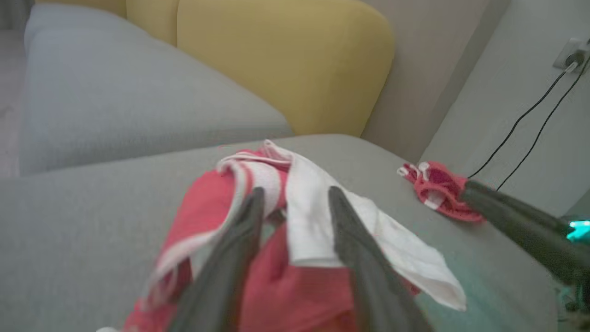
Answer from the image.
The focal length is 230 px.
Out of the point at column 532, row 172 and the point at column 136, row 19, which one is the farther away? the point at column 136, row 19
I want to know how far the point at column 539, row 63 is from the camera. Report lengths in centimeters. 58.5cm
Compute the depth of the point at column 413, row 102 in camera coordinates. Report lengths in centimeters. 73.0cm
does the point at column 248, row 34 exceed 40cm in distance from the camera yes
How far away from the viewer does the point at column 266, row 73 sit, in centimeters? 74.7cm
Say the depth of the point at column 518, row 56. Report lengths in centimeters. 61.2cm
